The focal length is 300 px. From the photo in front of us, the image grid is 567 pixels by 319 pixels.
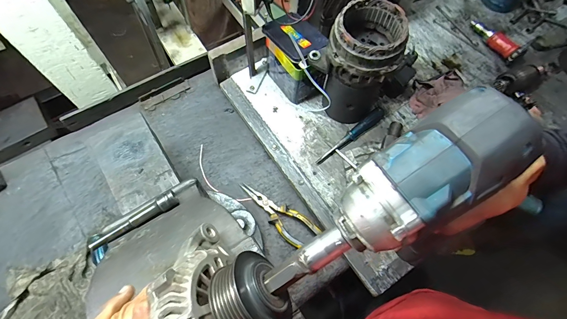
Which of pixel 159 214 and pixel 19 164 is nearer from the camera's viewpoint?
pixel 159 214

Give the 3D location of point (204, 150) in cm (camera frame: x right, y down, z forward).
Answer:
(-18.3, -2.0, 69.0)

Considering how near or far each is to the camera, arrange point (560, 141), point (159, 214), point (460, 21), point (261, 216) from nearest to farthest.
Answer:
point (560, 141), point (159, 214), point (261, 216), point (460, 21)

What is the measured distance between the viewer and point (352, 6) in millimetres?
521

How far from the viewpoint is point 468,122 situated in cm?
16.9

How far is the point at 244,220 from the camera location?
1.904 feet

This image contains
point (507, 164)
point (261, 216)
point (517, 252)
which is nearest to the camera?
point (507, 164)

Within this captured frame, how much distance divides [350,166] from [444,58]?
1.397 ft

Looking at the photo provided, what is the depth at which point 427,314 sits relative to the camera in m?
0.489

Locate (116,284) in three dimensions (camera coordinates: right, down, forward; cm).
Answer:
(-18.5, 13.9, 32.8)

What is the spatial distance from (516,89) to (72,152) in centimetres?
107.0

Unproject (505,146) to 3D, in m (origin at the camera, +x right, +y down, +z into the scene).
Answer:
(0.120, -0.007, 0.161)

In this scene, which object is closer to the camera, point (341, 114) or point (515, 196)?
point (515, 196)

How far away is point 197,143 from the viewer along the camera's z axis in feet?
2.300

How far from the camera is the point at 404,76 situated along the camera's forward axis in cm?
66.7

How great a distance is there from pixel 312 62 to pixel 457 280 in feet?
4.712

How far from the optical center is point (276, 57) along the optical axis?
0.644 metres

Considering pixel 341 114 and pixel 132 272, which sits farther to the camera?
pixel 341 114

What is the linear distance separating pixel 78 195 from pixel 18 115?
488mm

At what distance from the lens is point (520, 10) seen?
0.865 m

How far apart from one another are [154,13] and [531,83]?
103.3 cm

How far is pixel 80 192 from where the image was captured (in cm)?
64.3

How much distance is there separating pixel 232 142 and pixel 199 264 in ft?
1.581
